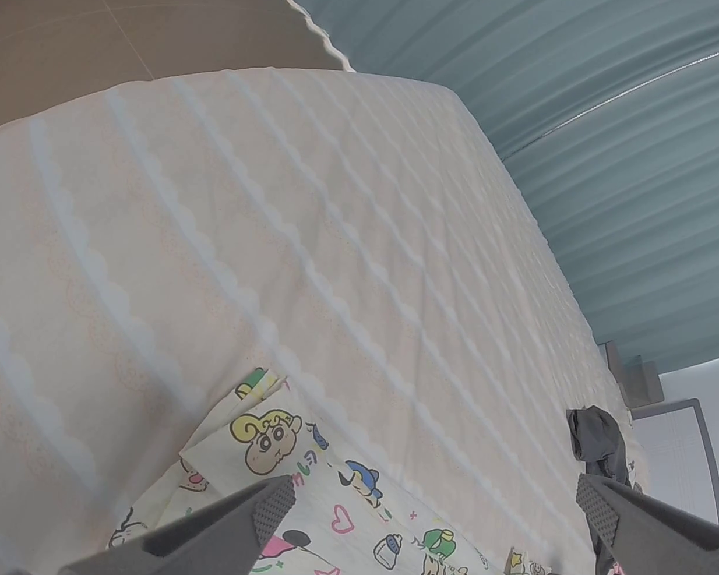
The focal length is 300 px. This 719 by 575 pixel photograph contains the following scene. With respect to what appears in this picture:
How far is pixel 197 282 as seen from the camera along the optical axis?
0.221 metres

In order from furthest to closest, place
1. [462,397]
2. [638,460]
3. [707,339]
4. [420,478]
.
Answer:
[707,339], [638,460], [462,397], [420,478]

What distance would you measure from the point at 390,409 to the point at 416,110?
0.664 metres

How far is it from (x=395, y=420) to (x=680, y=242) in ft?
5.537

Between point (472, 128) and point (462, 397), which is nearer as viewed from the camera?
point (462, 397)

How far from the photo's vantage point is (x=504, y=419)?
395mm

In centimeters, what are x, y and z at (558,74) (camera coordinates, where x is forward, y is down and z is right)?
(98.0, -96.2, 77.8)

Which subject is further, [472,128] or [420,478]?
[472,128]

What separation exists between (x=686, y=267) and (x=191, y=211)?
6.255ft

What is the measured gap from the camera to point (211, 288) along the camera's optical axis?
0.227 m

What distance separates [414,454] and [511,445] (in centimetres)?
22.1

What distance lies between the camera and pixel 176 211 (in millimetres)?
233

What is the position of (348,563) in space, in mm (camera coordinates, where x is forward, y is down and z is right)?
(164, 193, -19)

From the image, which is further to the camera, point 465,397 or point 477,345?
point 477,345

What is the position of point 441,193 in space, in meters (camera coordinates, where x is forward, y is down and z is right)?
(0.555, -0.184, 0.150)

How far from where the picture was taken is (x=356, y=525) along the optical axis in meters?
0.184

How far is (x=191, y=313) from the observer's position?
21.0 cm

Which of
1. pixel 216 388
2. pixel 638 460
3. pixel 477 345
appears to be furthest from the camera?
pixel 638 460

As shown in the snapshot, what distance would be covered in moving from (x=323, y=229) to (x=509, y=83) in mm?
1351

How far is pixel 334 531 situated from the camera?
6.72 inches

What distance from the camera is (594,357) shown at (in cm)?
98.6

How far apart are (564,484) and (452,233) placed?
0.572 meters

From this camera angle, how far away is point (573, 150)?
1093 mm
